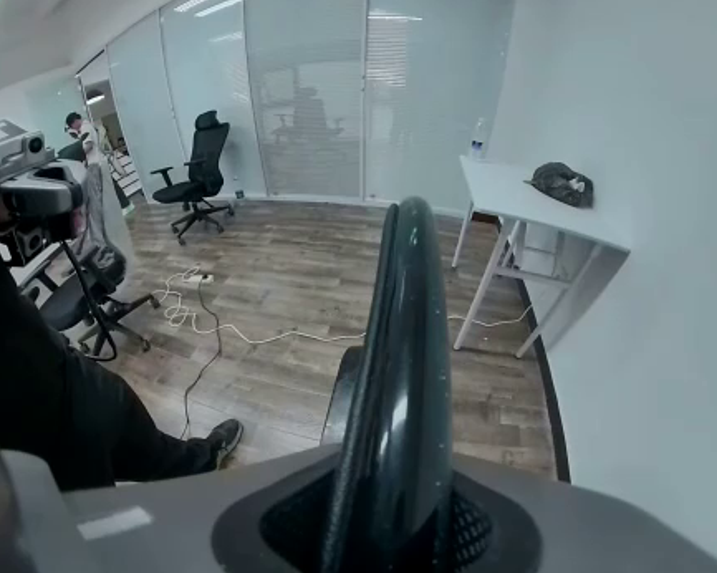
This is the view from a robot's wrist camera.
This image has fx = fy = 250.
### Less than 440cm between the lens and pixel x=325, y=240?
Yes.

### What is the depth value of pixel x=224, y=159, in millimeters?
2826

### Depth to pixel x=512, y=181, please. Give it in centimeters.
100.5

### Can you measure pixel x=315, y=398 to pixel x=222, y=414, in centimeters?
45.8

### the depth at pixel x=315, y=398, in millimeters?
1074

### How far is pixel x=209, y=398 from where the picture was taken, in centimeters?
109.3

